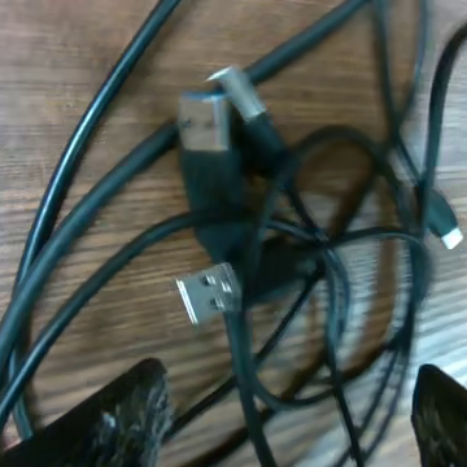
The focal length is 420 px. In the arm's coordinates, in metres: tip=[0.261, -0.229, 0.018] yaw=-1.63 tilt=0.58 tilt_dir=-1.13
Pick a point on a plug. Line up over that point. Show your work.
Plug: at (208, 292)
Going straight down, the gripper lands at: (242, 337)
Offset right in the picture ≈ -0.013 m
Offset up in the picture ≈ 0.019 m
Picture right, in the arm's axes = (cos(yaw), sin(yaw)) = (cos(-1.63), sin(-1.63)) = (-0.059, -0.998)
Picture up, in the arm's axes = (-sin(yaw), cos(yaw)) = (0.998, -0.059)
Move = offset right × picture right + offset up × picture up = -0.013 × (-0.059, -0.998) + 0.019 × (0.998, -0.059) = (0.020, 0.012) m
New position = tip + move = (0.261, -0.229) + (0.020, 0.012) = (0.281, -0.217) m
Length of the move = √(0.020² + 0.012²) = 0.023 m
Lined up already (within 0.02 m)? 0.023 ≥ 0.02, so no
